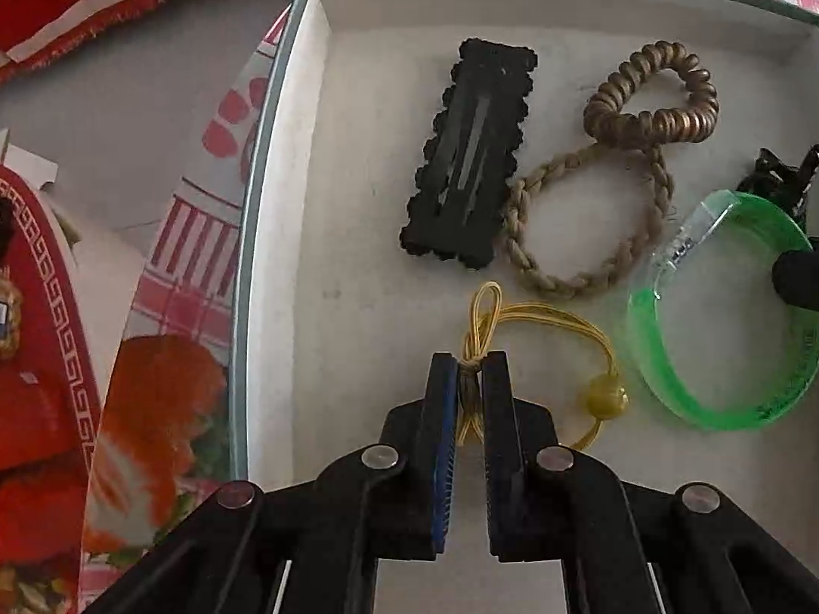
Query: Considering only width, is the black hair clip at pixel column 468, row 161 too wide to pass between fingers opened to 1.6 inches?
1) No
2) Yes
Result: 1) No
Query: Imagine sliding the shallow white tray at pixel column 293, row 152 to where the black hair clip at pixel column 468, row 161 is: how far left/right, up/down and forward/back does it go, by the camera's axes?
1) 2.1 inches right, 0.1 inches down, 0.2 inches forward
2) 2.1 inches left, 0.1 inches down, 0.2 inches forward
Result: 1) 2.1 inches right, 0.1 inches down, 0.2 inches forward
